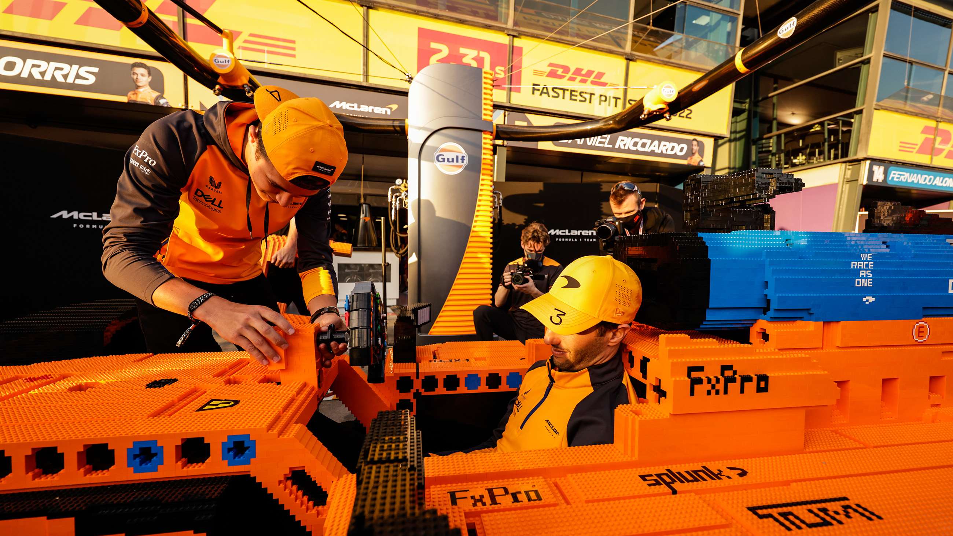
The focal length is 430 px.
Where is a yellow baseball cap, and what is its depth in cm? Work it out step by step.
Position in the image: (589, 296)
Edge pixels: (531, 313), (639, 281)
Size in the image = √((639 − 531)² + (313 − 281)²) = 113 px
Real size ≈ 24.8 cm
Distance = focal length × real size / size in the image = 430 × 24.8 / 113 = 94.4 cm
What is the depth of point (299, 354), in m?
0.81
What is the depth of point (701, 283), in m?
0.84
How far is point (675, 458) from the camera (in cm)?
71.0
